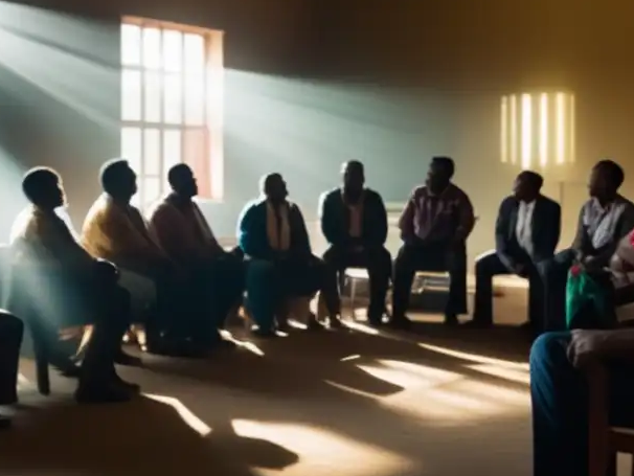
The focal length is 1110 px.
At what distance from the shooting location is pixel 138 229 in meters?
6.39

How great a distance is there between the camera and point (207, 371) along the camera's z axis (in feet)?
19.8

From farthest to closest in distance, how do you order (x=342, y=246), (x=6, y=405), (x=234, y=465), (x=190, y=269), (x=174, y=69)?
(x=174, y=69), (x=342, y=246), (x=190, y=269), (x=6, y=405), (x=234, y=465)

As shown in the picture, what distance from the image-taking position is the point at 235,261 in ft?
23.7

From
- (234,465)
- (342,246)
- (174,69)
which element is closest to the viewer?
(234,465)

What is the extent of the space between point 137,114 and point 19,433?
5325 mm

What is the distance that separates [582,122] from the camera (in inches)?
396

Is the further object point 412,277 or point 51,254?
point 412,277

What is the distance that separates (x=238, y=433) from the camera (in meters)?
4.56

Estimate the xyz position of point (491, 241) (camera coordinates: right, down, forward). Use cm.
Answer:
(165, 3, 1048)

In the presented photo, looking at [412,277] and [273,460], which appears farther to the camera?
[412,277]

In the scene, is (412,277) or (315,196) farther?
(315,196)

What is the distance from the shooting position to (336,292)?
7.89 m

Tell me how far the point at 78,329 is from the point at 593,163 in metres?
5.85

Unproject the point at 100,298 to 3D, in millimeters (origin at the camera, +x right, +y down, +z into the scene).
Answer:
(-1037, 291, 5352)

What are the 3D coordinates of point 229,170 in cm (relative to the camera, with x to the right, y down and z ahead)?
(-81, -63, 1026)

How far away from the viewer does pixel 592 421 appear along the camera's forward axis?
2.90m

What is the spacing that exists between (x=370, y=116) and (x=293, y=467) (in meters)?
7.53

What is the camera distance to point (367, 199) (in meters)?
8.21

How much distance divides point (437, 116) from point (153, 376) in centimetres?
573

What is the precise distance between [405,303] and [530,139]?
299 centimetres

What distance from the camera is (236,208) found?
10311mm

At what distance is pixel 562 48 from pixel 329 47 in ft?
8.17
